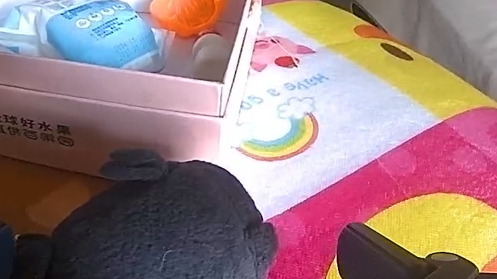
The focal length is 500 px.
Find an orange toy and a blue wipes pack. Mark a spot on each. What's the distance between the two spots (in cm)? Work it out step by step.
Orange toy: at (184, 8), depth ≈ 37.1 cm
Blue wipes pack: at (76, 26), depth ≈ 30.5 cm
Gap in the image plane ≈ 7.3 cm
Depth gap = 37.1 − 30.5 = 6.6 cm
Distance = √(gap in the image plane² + depth gap²) = √(7.3² + 6.6²) = 9.8 cm
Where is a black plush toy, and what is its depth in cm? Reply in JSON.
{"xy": [154, 272], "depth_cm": 11.9}
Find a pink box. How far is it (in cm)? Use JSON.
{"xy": [36, 110], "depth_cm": 24.1}
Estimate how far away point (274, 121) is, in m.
0.296
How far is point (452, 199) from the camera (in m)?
0.235
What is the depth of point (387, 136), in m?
0.278
